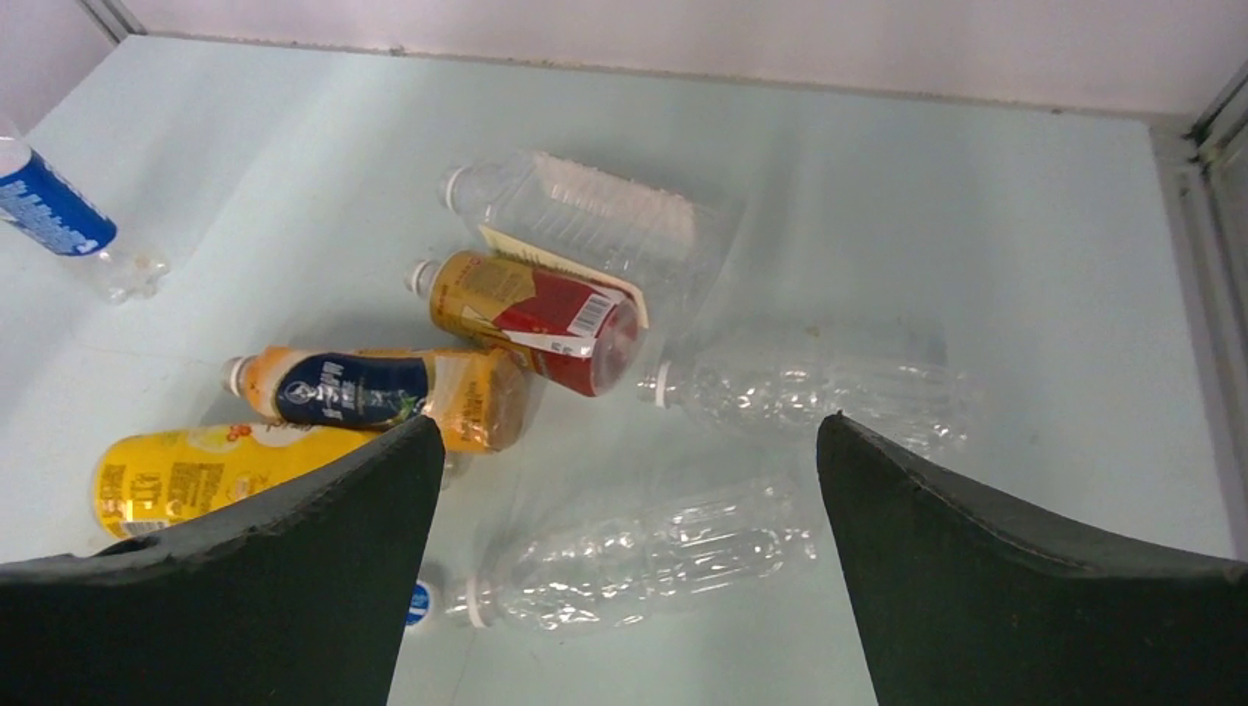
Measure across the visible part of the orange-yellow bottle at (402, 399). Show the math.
True size: about 19.4 cm
Opposite edges: (243, 397), (525, 402)
Size in the image = sqrt((525 - 243)^2 + (402 - 397)^2) = 282 px
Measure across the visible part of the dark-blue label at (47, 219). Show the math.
True size: about 4.8 cm
Opposite edges: (31, 237), (74, 190)
Size in the image = sqrt((74 - 31)^2 + (237 - 190)^2) = 64 px
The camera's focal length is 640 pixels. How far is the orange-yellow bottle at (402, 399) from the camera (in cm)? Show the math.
Distance = focal length * true size / size in the image = 640 * 19.4 / 282 = 44.0 cm
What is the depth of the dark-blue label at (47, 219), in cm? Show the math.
Distance = focal length * true size / size in the image = 640 * 4.8 / 64 = 48.0 cm
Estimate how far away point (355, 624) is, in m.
0.105
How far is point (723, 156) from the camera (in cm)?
56.8
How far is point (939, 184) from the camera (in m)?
0.528
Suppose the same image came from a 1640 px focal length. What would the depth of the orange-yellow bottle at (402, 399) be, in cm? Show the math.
Distance = focal length * true size / size in the image = 1640 * 19.4 / 282 = 112.8 cm
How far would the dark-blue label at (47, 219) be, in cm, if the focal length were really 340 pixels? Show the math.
Distance = focal length * true size / size in the image = 340 * 4.8 / 64 = 25.5 cm
